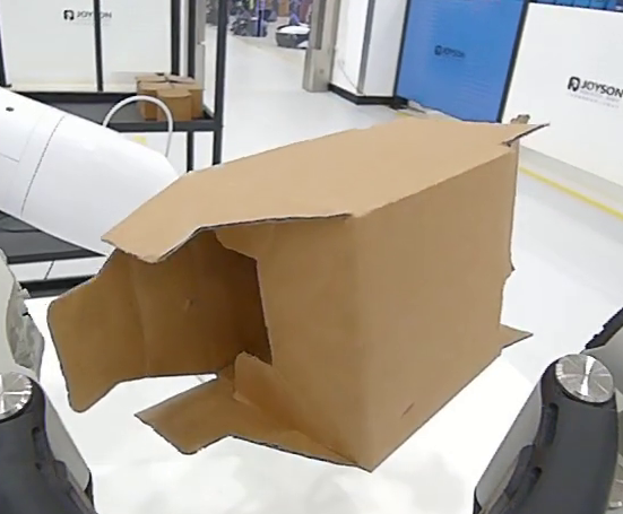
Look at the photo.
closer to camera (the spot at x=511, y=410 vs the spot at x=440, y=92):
spot at x=511, y=410
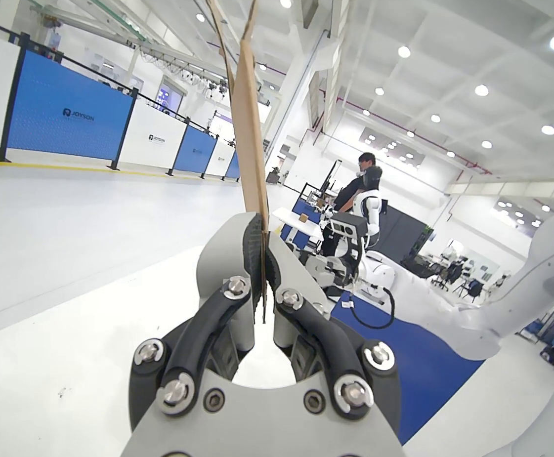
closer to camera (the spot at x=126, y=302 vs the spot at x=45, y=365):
spot at x=45, y=365
